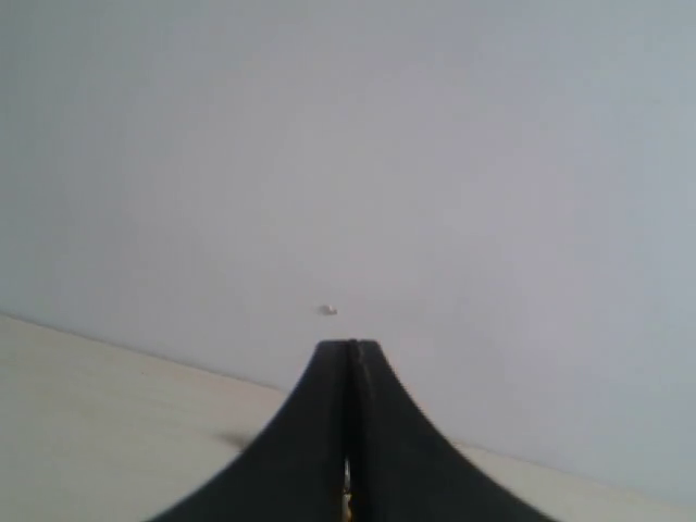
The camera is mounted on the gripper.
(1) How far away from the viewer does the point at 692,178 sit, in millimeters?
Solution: ~728 mm.
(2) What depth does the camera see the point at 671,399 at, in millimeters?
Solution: ~831 mm.
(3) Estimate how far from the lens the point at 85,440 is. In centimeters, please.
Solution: ~48.8 cm.
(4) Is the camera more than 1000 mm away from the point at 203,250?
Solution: No.
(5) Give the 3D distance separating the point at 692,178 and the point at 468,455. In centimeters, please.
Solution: ~48.6 cm.
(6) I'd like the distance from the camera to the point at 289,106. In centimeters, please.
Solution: ~62.9 cm.
